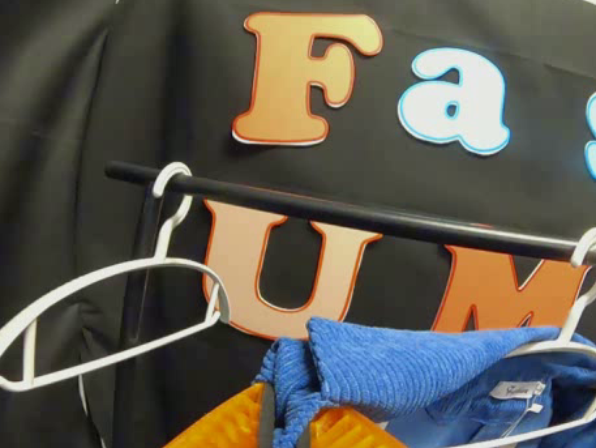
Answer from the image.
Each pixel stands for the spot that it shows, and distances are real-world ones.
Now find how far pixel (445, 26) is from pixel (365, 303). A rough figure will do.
64 cm
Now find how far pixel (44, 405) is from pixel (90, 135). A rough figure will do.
68 cm
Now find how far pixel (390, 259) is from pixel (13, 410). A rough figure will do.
80 cm
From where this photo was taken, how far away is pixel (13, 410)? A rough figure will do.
59 cm
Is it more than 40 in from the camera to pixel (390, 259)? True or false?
False
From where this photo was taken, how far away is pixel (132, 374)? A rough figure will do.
34 cm
